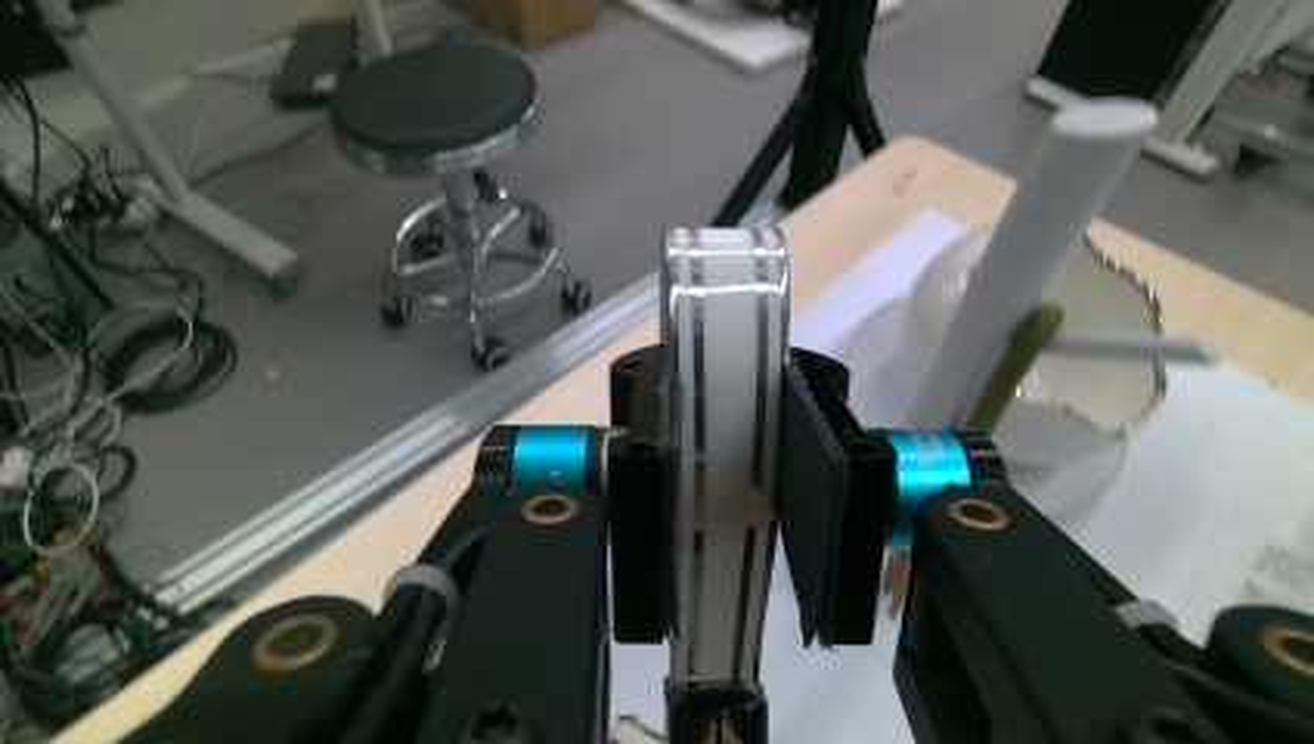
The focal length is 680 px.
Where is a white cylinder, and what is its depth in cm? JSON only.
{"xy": [1098, 131], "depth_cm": 14.8}
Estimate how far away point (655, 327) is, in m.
0.48
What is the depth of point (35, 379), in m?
1.18
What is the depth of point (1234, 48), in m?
1.55
